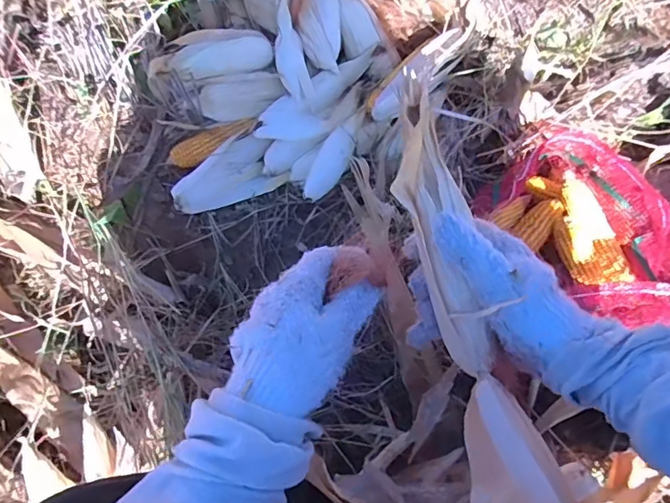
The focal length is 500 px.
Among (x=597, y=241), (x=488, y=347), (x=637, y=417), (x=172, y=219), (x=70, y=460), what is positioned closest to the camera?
(x=637, y=417)

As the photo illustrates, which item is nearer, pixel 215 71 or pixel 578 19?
pixel 215 71

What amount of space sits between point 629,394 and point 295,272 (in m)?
0.233

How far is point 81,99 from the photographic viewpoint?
0.837 m

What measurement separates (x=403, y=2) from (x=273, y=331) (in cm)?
72.9

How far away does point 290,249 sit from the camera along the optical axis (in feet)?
2.582

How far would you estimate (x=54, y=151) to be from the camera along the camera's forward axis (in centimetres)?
78.7

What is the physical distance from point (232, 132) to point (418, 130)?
0.511 meters

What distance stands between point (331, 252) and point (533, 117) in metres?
0.554

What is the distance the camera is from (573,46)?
89.4cm

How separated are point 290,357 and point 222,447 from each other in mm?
65

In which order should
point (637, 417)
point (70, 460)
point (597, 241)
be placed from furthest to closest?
1. point (597, 241)
2. point (70, 460)
3. point (637, 417)

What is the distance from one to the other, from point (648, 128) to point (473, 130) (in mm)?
314

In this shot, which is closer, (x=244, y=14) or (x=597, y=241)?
(x=597, y=241)

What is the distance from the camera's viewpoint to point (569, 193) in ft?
2.483

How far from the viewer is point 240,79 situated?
802mm

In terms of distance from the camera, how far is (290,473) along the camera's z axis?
32.1cm

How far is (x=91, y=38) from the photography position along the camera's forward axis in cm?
80.0

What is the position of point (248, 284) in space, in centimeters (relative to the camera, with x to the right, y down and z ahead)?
(-13.5, 5.1, 78.6)

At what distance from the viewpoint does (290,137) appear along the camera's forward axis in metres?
0.812

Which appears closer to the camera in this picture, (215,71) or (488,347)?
(488,347)

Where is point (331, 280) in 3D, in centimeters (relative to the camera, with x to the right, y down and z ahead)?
(-0.2, 2.1, 36.1)

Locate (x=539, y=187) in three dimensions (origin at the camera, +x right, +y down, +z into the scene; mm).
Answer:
(326, -102, 803)
